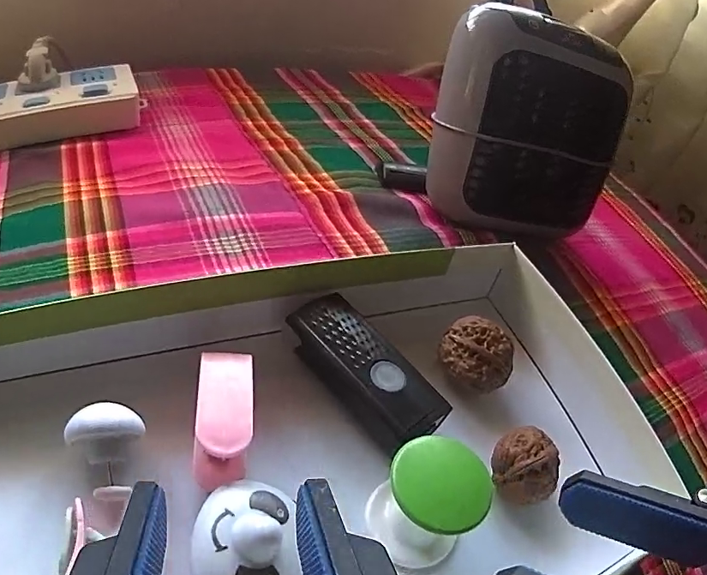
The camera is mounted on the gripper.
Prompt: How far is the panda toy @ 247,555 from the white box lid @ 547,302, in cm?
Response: The distance from the panda toy @ 247,555 to the white box lid @ 547,302 is 16.7 centimetres.

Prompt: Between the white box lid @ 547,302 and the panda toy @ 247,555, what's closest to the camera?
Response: Comparing the white box lid @ 547,302 and the panda toy @ 247,555, the smaller distance from the camera belongs to the panda toy.

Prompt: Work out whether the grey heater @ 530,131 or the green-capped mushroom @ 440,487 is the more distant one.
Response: Comparing the green-capped mushroom @ 440,487 and the grey heater @ 530,131, the more distant object is the grey heater.

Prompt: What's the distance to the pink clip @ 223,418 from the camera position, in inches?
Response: The camera is separated from the pink clip @ 223,418 by 6.0 inches.

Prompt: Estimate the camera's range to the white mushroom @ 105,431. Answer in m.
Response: From the viewpoint of this photo, the white mushroom @ 105,431 is 0.140 metres away.

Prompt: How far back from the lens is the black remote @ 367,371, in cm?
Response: Relative to the camera, the black remote @ 367,371 sits at a depth of 18.1 centimetres.

